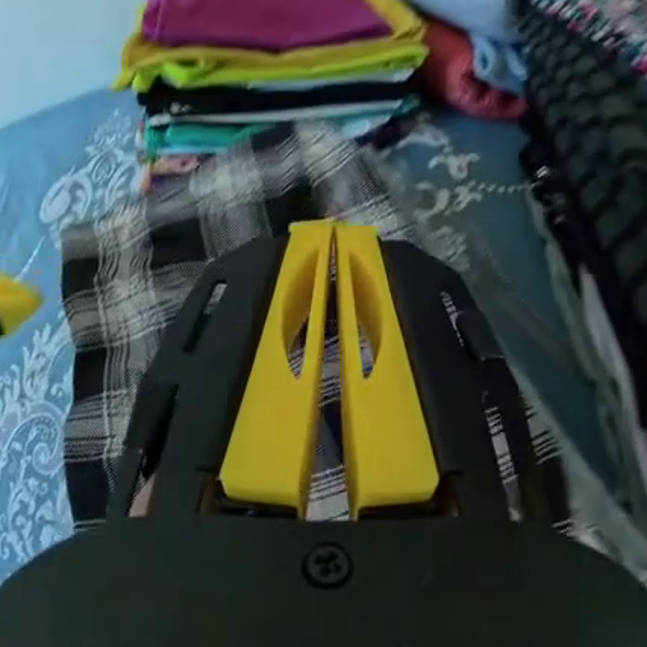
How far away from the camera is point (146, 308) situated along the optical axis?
28.2cm

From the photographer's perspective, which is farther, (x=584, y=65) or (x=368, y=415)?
(x=584, y=65)

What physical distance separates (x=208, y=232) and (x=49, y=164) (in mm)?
547

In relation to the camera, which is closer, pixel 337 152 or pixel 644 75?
pixel 644 75

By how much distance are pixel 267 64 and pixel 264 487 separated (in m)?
0.436

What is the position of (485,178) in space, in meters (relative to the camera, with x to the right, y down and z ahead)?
(0.193, -0.165, 0.457)

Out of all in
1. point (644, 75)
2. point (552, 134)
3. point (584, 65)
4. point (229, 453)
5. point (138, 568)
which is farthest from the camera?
point (552, 134)

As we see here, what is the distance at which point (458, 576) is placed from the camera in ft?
0.164

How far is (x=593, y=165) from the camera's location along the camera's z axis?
9.20 inches

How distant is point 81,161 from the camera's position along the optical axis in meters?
0.594

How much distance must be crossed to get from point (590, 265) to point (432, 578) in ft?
1.023

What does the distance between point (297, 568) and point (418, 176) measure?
48.7 cm

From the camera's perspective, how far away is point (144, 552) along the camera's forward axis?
0.168 feet

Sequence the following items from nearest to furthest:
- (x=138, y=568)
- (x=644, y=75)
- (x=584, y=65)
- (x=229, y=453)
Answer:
(x=138, y=568) < (x=229, y=453) < (x=644, y=75) < (x=584, y=65)

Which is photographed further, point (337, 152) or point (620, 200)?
point (337, 152)

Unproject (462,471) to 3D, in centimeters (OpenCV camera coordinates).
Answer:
(2.3, 2.5, 6.7)

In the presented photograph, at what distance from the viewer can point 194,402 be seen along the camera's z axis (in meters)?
0.075

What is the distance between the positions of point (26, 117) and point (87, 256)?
0.710 meters

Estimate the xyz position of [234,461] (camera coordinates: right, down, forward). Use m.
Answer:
(-0.015, 0.023, 0.069)

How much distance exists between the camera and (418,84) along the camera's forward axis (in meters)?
0.488

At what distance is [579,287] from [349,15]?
0.380 meters

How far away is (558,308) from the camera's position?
37.8 cm

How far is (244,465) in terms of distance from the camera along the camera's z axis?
0.224 ft
